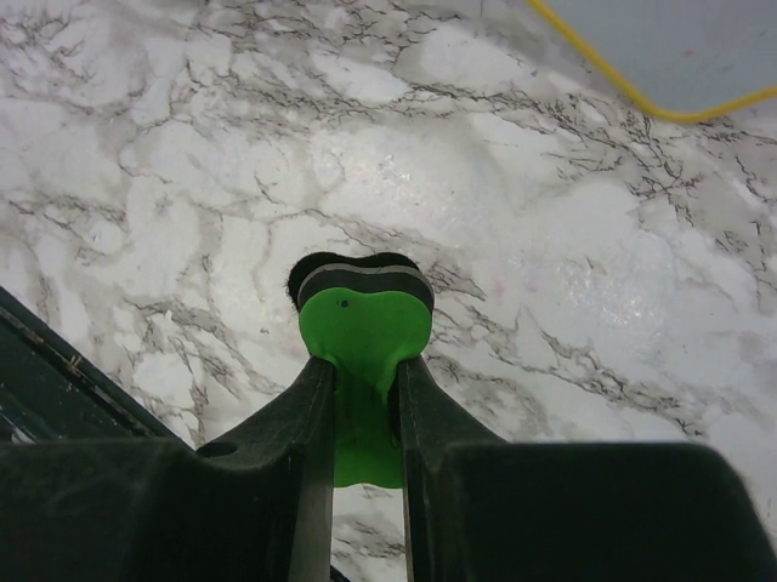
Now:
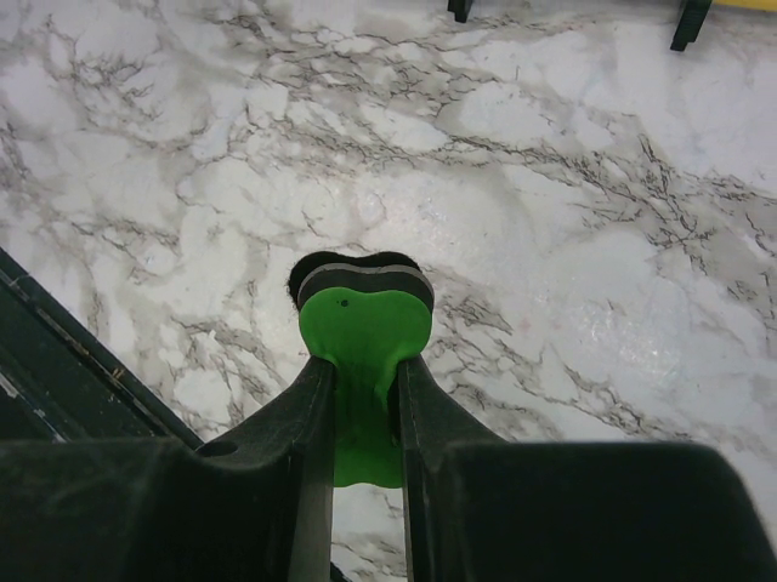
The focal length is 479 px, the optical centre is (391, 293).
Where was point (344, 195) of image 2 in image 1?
[298, 157]
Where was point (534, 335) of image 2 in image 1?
[509, 300]
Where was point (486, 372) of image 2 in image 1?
[458, 342]
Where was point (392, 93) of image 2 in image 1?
[345, 39]
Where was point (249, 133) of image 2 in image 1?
[192, 92]
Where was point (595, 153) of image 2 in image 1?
[570, 95]
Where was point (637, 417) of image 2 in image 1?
[620, 383]
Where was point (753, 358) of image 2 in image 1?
[742, 314]
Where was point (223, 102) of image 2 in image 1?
[162, 58]
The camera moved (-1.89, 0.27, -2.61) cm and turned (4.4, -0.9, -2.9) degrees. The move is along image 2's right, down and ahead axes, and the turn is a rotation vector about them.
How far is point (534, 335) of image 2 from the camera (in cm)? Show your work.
Same point in image 1: (509, 300)
Lens distortion: small
Without the rotation = (509, 300) rotated by (-4.4, 0.9, 2.9) degrees = (516, 343)
Disparity in x = 516 - 534 = -18 px
Pixels from centre = 516 - 391 = 125 px
Depth = (focal length * move right - pixels from centre * move ahead) / disparity = (479 * (-1.89) - 125 * (-2.61)) / (-18) = (-905.31 - (-326.25)) / (-18) = -579.06 / (-18) = 32.2 cm
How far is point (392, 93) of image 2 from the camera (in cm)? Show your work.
Same point in image 1: (345, 39)
Lens distortion: small
Without the rotation = (345, 39) rotated by (-4.4, 0.9, 2.9) degrees = (366, 83)
Disparity in x = 366 - 392 = -26 px
Pixels from centre = 366 - 391 = -25 px
Depth = (focal length * move right - pixels from centre * move ahead) / disparity = (479 * (-1.89) - (-25) * (-2.61)) / (-26) = (-905.31 - 65.25) / (-26) = -970.56 / (-26) = 37.3 cm
